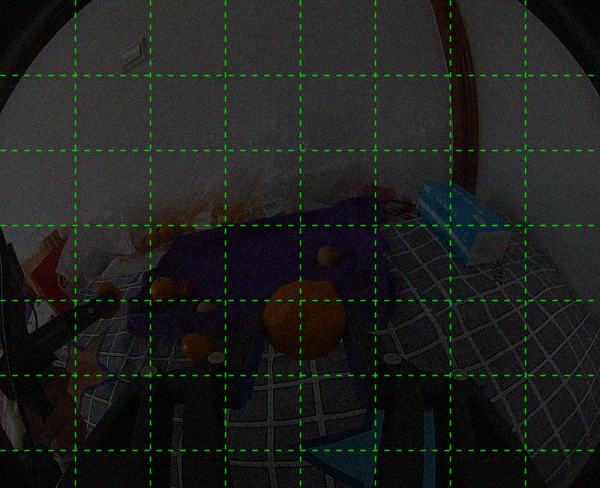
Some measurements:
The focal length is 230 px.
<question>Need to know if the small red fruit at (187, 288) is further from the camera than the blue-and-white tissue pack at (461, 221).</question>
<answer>yep</answer>
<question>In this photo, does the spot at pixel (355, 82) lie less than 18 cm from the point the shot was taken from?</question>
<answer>nope</answer>
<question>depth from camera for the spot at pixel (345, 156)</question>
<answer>35.1 cm</answer>
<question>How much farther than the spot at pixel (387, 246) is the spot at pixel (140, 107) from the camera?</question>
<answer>13.4 cm</answer>
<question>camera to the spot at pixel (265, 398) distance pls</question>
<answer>17.9 cm</answer>
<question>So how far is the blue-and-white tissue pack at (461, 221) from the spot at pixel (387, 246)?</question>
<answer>11.9 cm</answer>
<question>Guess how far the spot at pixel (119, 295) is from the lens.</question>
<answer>18.1 cm</answer>
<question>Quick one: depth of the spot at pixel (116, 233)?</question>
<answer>36.0 cm</answer>
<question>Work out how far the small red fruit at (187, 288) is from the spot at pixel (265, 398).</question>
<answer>19.2 cm</answer>
